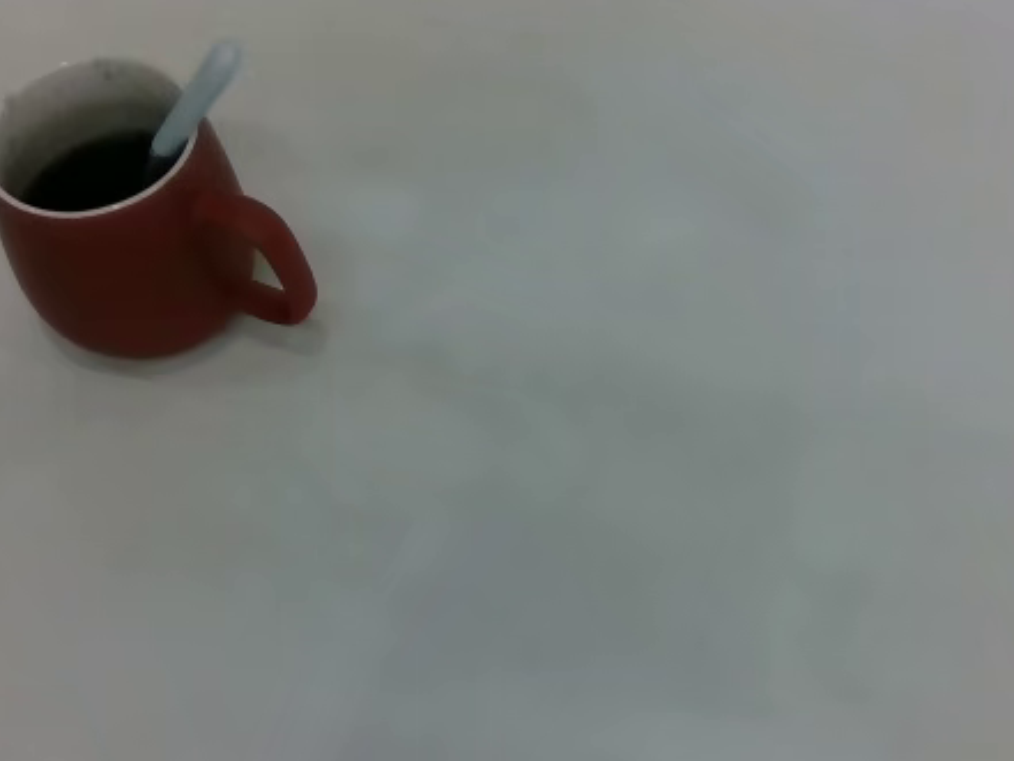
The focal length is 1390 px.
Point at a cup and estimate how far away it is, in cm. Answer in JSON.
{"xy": [132, 281], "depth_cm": 52.8}
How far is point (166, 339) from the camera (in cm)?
56.2
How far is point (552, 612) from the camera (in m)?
0.513
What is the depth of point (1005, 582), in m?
0.518
